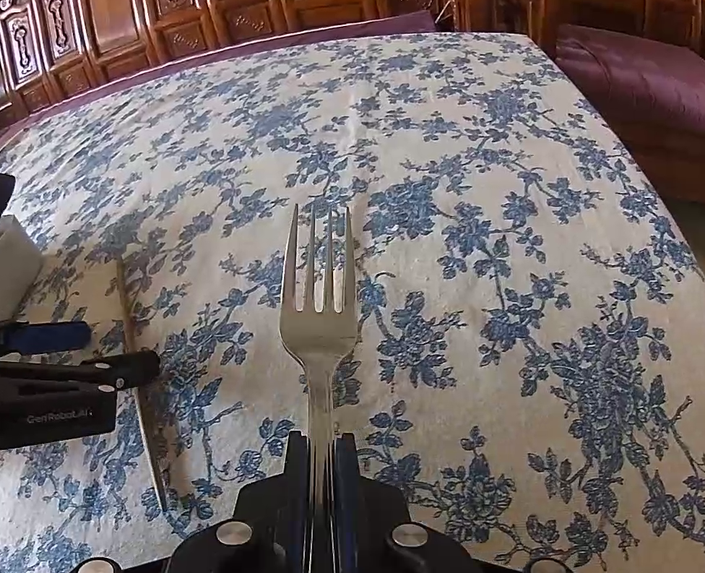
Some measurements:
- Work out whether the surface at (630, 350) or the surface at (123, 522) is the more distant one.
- the surface at (630, 350)
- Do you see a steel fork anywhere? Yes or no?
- yes
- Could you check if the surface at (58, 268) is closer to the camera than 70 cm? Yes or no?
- yes
